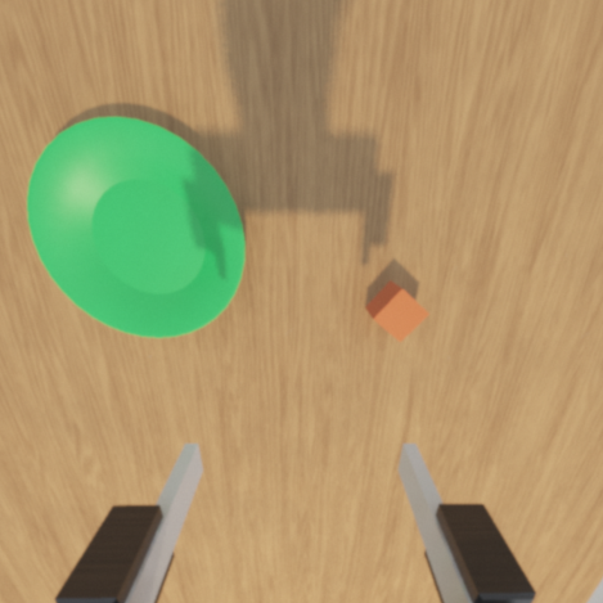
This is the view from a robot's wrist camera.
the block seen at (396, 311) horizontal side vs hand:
right
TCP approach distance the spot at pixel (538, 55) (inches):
5.5
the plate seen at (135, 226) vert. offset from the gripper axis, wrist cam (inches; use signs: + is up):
+3.6
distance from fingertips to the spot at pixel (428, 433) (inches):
8.2
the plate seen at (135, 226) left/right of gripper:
left
